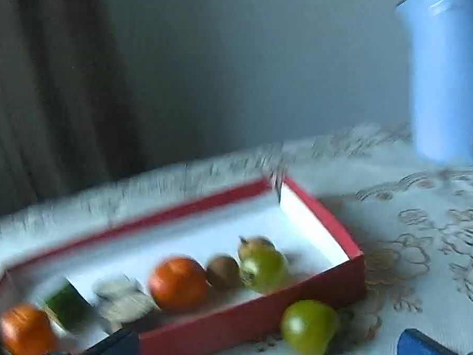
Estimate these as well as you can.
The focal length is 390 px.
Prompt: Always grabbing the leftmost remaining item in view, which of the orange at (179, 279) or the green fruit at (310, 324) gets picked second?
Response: the green fruit

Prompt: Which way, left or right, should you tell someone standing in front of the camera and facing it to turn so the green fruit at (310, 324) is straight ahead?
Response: left

